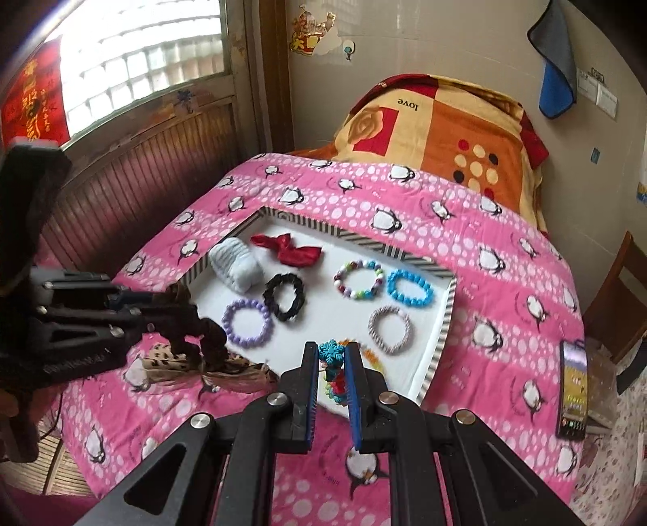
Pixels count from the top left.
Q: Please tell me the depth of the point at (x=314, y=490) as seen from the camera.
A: 181 mm.
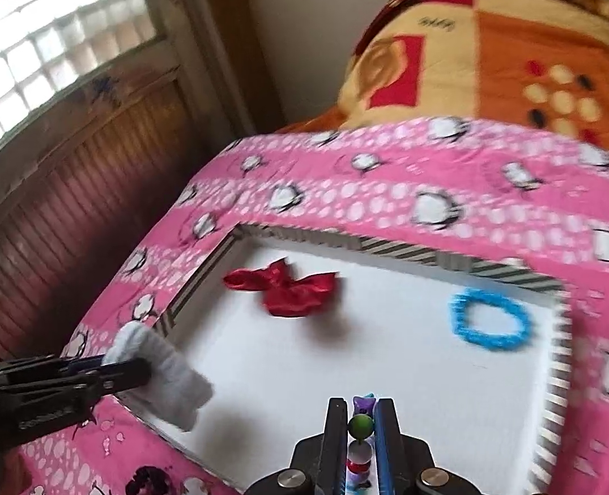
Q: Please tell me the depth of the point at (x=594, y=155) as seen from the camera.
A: 310 mm.
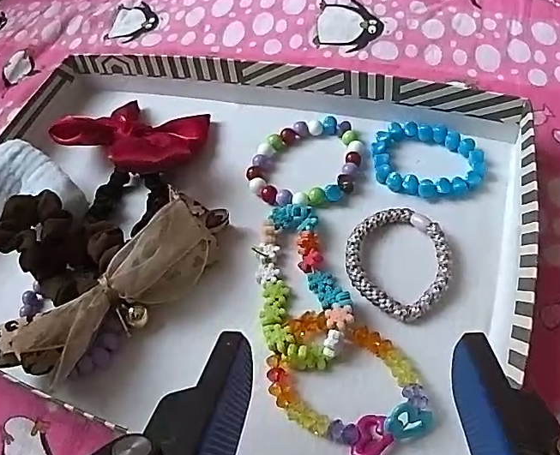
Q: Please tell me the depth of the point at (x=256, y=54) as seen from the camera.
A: 383 mm.
